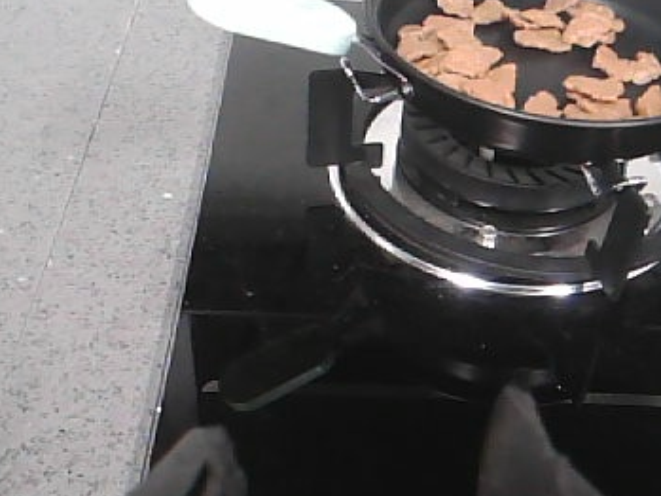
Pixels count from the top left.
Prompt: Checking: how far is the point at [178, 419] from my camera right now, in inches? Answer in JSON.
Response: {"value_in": 13.5}

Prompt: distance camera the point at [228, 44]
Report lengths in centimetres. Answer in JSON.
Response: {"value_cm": 54.9}

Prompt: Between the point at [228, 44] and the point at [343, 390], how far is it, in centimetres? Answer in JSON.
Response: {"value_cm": 26.8}

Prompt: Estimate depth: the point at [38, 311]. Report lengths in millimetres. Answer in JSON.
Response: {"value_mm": 385}

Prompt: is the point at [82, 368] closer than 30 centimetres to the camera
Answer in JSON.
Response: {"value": false}

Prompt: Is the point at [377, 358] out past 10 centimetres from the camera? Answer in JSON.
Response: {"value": true}

